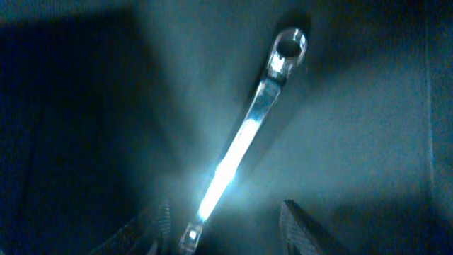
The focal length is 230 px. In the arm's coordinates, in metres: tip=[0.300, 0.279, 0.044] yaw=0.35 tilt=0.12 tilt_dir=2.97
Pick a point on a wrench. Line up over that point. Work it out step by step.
Wrench: at (247, 127)
Going straight down, the gripper lands at: (231, 161)
Gap right in the picture ≈ 0.008 m
Gap up in the picture ≈ 0.022 m
Picture right, in the arm's axes = (cos(yaw), sin(yaw)) = (cos(0.35), sin(0.35)) = (0.939, 0.343)
Picture up, in the arm's axes = (-sin(yaw), cos(yaw)) = (-0.343, 0.939)
Move = gap right × picture right + gap up × picture up = 0.008 × (0.939, 0.343) + 0.022 × (-0.343, 0.939) = (0.000, 0.023) m
Target = tip + move = (0.300, 0.279) + (0.000, 0.023) = (0.300, 0.302) m
Length of the move = √(0.000² + 0.023²) = 0.023 m
Lined up to begin with (within 0.02 m)? 0.023 ≥ 0.02, so no
